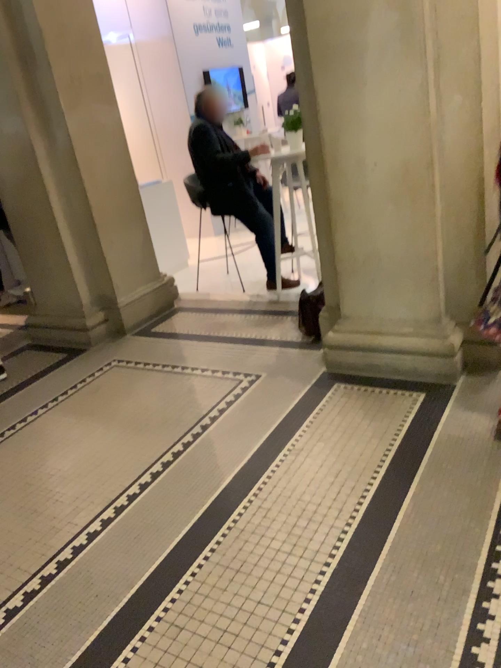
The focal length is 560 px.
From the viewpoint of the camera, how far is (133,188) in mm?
4355

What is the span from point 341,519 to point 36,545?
1221mm

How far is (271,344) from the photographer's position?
3.68 meters

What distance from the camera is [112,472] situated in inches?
103

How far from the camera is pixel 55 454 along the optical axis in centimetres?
287

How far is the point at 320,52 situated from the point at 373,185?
676 millimetres

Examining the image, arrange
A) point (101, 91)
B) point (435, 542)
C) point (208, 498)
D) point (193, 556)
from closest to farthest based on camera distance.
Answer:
point (435, 542) → point (193, 556) → point (208, 498) → point (101, 91)

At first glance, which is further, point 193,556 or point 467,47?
point 467,47

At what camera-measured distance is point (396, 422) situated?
8.48 feet

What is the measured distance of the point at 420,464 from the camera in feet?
7.46

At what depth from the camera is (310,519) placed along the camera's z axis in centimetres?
211

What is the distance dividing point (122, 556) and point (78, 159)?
114 inches

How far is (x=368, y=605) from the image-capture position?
171cm

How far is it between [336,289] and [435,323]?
1.82ft

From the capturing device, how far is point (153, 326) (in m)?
4.42

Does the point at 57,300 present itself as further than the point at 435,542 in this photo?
Yes

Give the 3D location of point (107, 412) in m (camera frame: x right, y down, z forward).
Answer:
(-0.83, 0.46, 3.19)

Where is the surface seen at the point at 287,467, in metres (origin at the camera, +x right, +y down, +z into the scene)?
(0.15, 0.59, 2.42)

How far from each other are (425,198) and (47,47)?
8.81 feet

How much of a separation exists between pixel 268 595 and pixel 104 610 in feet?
1.84

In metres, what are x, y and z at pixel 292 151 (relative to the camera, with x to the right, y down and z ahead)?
(0.29, -1.30, 4.03)

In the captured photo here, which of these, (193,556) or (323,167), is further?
(323,167)

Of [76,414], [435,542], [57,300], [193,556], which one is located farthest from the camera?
[57,300]
